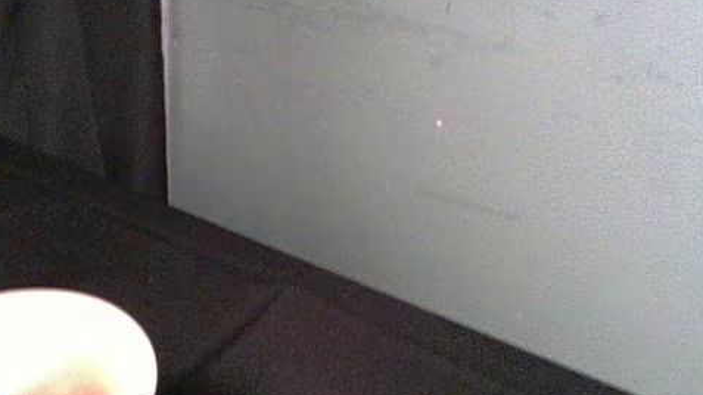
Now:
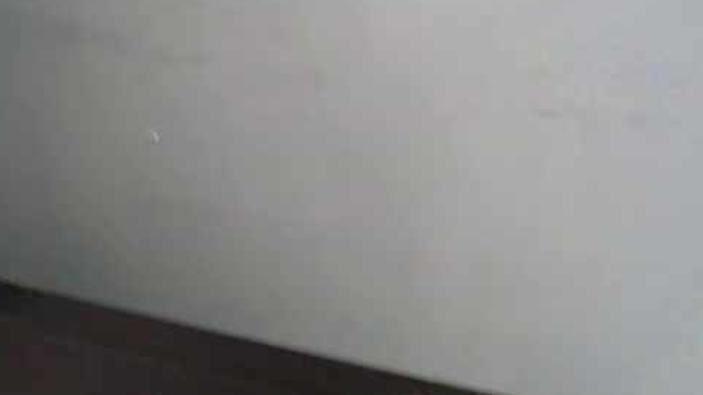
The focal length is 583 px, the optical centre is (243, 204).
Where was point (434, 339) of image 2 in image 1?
out of view
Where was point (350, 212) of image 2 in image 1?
[669, 232]
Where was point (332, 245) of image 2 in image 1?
[637, 265]
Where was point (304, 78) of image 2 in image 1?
[634, 71]
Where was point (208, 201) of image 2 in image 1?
[490, 197]
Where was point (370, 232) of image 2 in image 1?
[695, 258]
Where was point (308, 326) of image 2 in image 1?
[589, 350]
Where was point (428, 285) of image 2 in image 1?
out of view
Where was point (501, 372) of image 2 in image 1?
out of view
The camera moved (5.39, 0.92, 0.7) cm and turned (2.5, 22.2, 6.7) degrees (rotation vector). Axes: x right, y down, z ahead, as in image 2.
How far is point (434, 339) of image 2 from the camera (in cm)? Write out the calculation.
Same point in image 1: out of view, so can't triangulate
Estimated depth ~ 72.7 cm
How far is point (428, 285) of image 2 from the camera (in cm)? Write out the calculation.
Same point in image 1: out of view, so can't triangulate
Estimated depth ~ 70.0 cm
